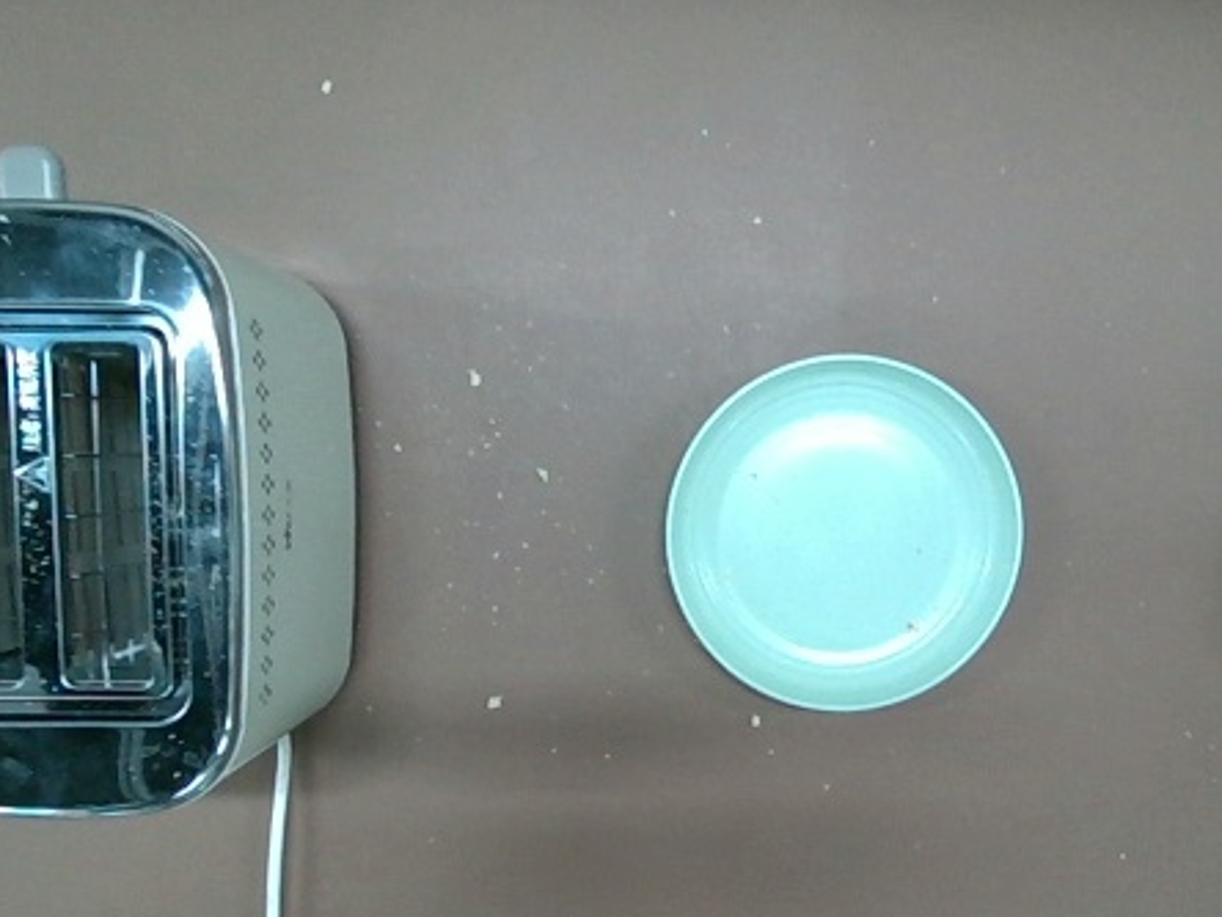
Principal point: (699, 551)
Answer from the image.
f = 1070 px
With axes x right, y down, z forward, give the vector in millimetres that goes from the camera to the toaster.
(-251, -62, 439)
